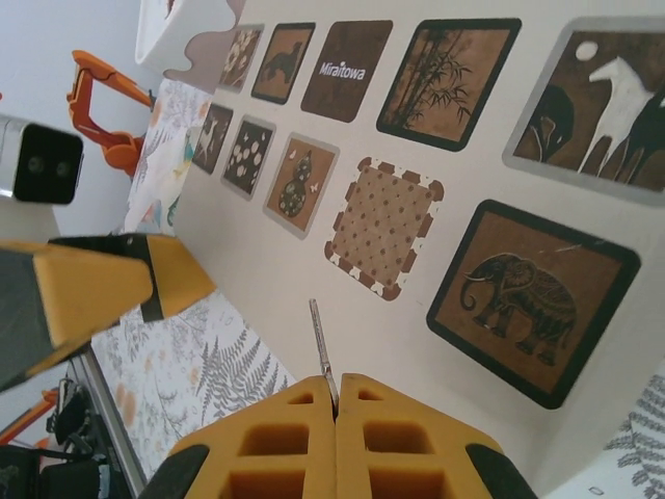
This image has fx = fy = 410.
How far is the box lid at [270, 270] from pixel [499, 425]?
109 millimeters
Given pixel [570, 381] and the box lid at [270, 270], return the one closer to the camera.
Pixel [570, 381]
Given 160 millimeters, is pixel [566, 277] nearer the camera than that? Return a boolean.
True
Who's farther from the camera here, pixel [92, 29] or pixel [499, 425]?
Pixel [92, 29]
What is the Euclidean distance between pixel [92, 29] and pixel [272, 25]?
565 millimeters
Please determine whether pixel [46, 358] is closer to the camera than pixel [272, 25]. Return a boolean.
True
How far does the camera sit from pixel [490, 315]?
103 millimeters
